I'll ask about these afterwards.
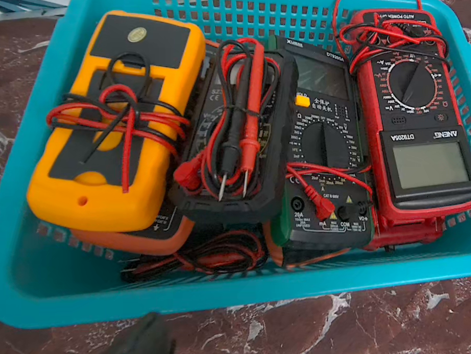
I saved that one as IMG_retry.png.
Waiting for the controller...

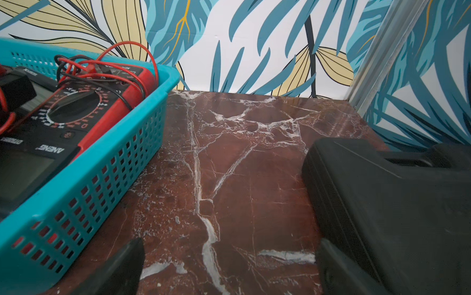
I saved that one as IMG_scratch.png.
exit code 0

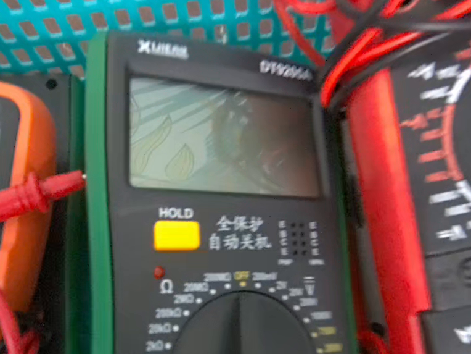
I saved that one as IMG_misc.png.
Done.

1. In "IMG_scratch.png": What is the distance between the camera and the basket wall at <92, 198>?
0.152 m
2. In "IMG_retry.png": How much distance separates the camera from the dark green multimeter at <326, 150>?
0.267 m
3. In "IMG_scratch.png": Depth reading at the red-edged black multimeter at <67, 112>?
0.161 m
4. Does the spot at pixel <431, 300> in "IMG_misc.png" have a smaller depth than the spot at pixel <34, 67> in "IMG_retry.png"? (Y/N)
Y
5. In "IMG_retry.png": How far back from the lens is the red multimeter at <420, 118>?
0.271 m
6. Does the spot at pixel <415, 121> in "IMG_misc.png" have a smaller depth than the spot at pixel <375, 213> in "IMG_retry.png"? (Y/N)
Y
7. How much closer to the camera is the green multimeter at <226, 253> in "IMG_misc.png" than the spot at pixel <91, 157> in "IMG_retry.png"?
0.115 m
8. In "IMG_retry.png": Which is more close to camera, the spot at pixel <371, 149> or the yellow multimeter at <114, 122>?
the yellow multimeter at <114, 122>
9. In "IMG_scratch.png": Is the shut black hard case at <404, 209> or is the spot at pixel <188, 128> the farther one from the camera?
the spot at pixel <188, 128>
